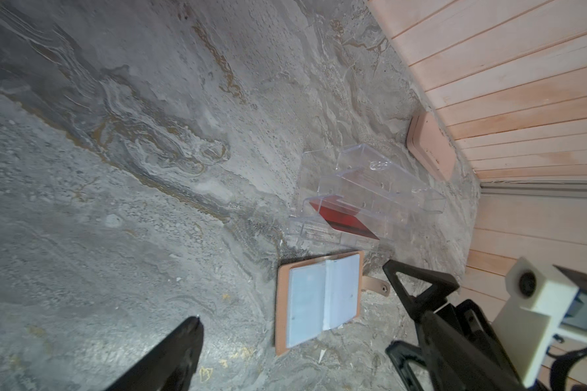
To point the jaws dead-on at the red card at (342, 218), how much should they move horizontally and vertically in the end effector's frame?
right: 4.9 cm, down: 9.0 cm
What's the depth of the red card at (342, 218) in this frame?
around 33.6 cm
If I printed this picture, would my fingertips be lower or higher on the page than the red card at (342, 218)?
lower
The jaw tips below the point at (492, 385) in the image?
no
